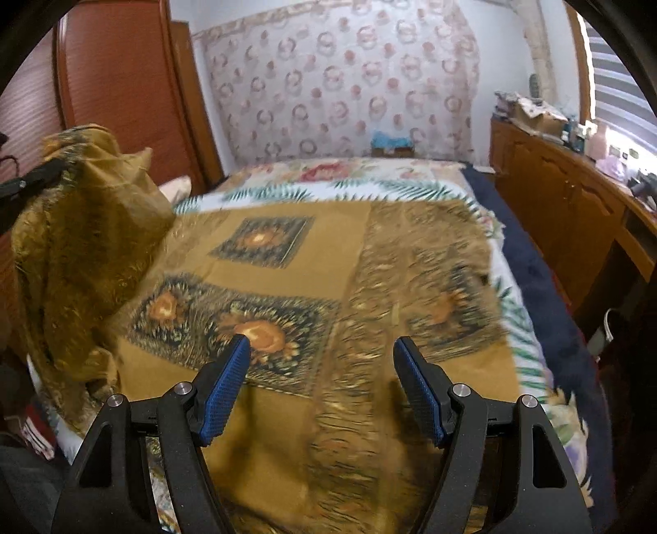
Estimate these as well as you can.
Along the optical axis, the spot at (307, 240) is offset behind the spot at (356, 405) by 14.8cm.
The camera is separated from the spot at (525, 215) by 124.1cm.
The 3D distance between the spot at (525, 215) and the spot at (247, 183) comes to 174.9cm.
The spot at (443, 387) appears at a camera distance of 7.4cm.
The Euclidean distance from the spot at (443, 387) to the spot at (307, 240) measures 21.9cm.
The distance between the lens and the spot at (247, 183) is 126.6cm.
The spot at (164, 129) and the spot at (319, 152) are 134.3cm apart.
Of the spot at (164, 129) and the spot at (319, 152), the lower depth value goes to the spot at (164, 129).
